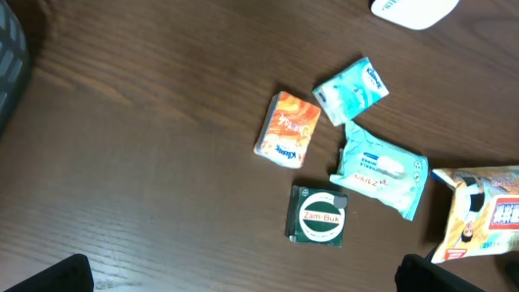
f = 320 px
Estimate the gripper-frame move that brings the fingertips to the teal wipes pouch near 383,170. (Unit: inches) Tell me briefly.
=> Go 6.5 inches right, 4.0 inches down and 10.1 inches forward.
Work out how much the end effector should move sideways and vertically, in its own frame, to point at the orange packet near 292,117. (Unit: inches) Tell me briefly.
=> Move 2.2 inches right and 1.6 inches down.
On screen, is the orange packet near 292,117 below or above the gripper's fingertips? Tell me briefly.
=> The orange packet near 292,117 appears above the gripper's fingertips in the picture.
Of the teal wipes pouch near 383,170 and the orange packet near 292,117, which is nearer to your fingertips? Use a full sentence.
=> Looking at the teal wipes pouch near 383,170 and the orange packet near 292,117, the one closer to the robot's fingers is the orange packet.
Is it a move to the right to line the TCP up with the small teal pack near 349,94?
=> yes
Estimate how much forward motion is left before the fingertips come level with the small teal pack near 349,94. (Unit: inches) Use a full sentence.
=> The approach-axis offset between the TCP and the small teal pack near 349,94 is 11.5 inches.
